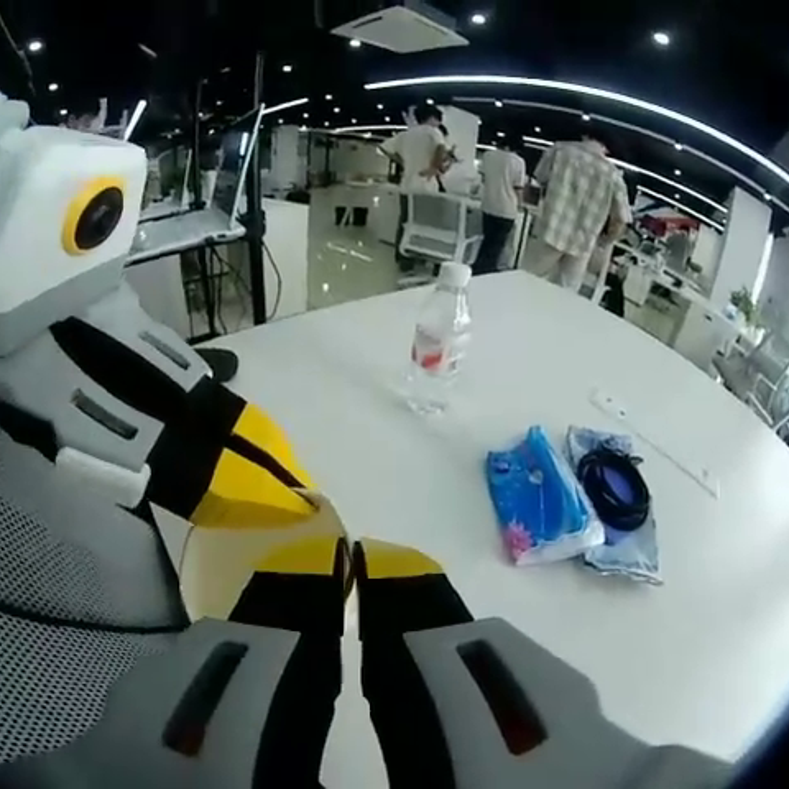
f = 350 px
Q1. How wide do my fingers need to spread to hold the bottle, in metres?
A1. 0.056 metres wide.

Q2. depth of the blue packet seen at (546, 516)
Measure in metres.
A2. It's 0.257 metres away.

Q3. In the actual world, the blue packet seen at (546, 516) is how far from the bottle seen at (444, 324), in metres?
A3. Roughly 0.210 metres.

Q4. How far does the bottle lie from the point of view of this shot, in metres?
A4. 0.335 metres.

